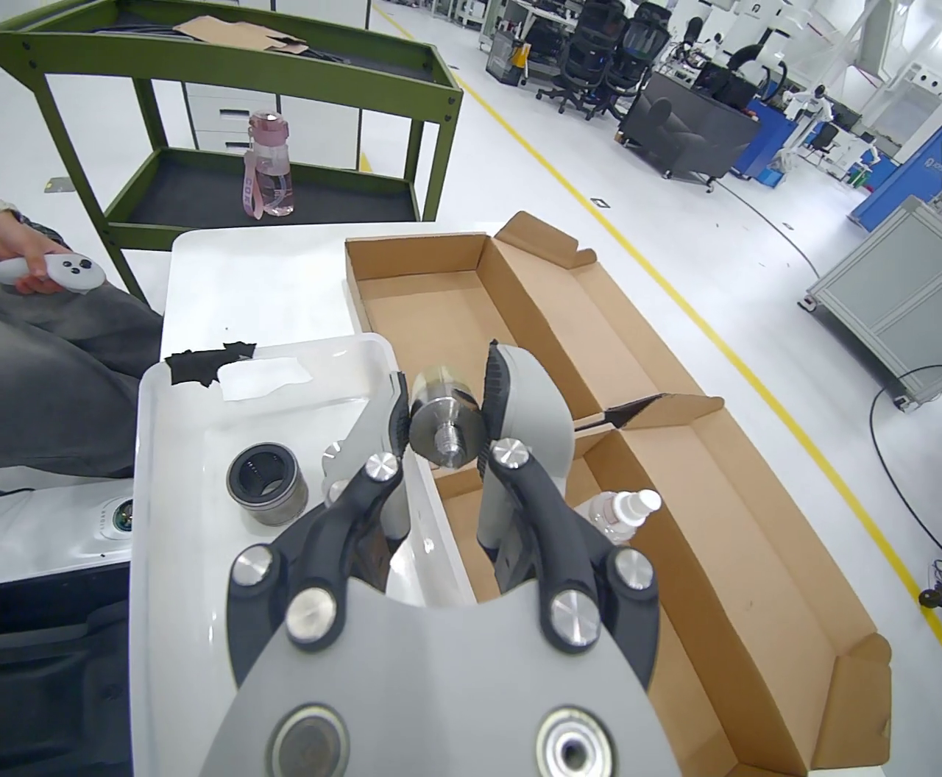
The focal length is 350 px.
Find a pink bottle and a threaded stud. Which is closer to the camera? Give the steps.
Pink bottle: at (266, 165), depth ≈ 75.4 cm
Threaded stud: at (441, 419), depth ≈ 11.1 cm
Compare the depths: 11.1 < 75.4
Closer to the camera: threaded stud
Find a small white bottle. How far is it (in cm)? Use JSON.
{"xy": [617, 513], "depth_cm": 26.2}
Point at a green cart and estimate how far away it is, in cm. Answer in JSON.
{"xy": [241, 61], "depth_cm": 49.3}
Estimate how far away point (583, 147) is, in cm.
293.7
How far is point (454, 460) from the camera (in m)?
0.107
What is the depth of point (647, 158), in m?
3.255
